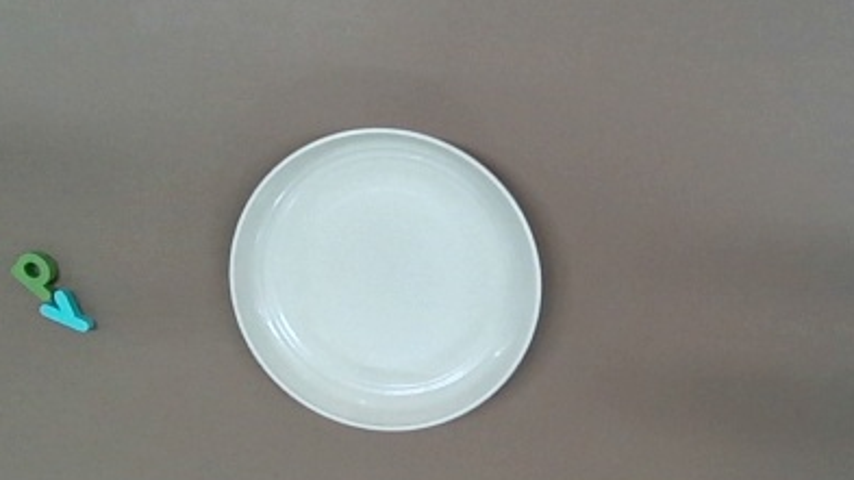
(1) If the camera turned toward the green letter @ (35, 272) and badly overshot, from which edge of the view would the green letter @ (35, 272) leave, right or left?
Solution: right
(2) In an upside-down mirrored copy of this picture, flipped only top to bottom, which half holds the green letter @ (35, 272): left or right?
Solution: left
